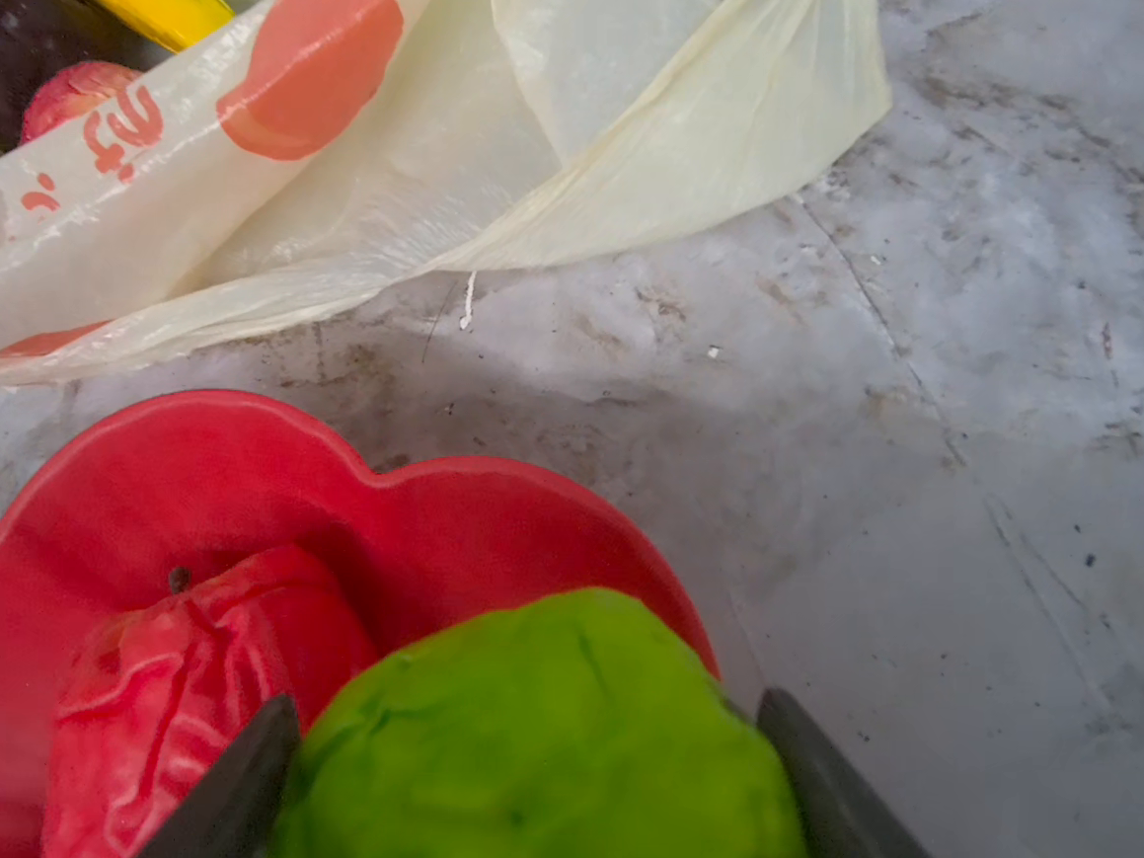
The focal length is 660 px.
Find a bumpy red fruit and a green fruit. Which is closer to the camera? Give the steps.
Bumpy red fruit: at (182, 684), depth ≈ 12.2 cm
Green fruit: at (540, 789), depth ≈ 7.1 cm
Compare the depths: 7.1 < 12.2
Closer: green fruit
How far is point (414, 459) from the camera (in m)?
0.191
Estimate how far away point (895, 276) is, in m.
0.191
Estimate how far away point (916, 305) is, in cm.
18.9
